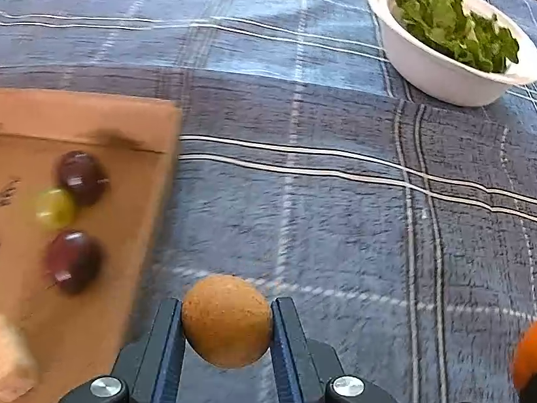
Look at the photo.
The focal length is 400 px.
Distance (the cardboard tray near (141, 144), the table near (442, 235)): 0.179 m.
more distant of the round brown fruit near (226, 324) / the cardboard tray near (141, 144): The cardboard tray.
the table near (442, 235) distance from viewpoint: 0.201 m.
the round brown fruit near (226, 324) grasp width: 0.025 m.
